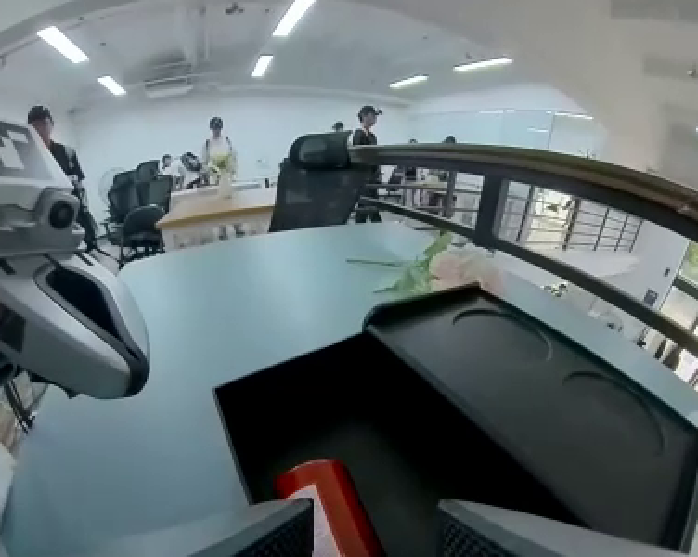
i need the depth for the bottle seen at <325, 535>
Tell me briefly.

The depth is 90 mm.

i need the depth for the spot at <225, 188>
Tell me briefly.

The depth is 1812 mm.

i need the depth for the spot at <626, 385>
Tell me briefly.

The depth is 140 mm.

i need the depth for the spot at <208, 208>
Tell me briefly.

The depth is 1421 mm.

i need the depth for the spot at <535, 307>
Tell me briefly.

The depth is 406 mm.

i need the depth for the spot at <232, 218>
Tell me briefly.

The depth is 1343 mm.

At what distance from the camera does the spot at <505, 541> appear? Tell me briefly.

Around 46 mm.

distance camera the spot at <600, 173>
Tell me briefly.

The camera is 417 mm from the spot at <600, 173>.

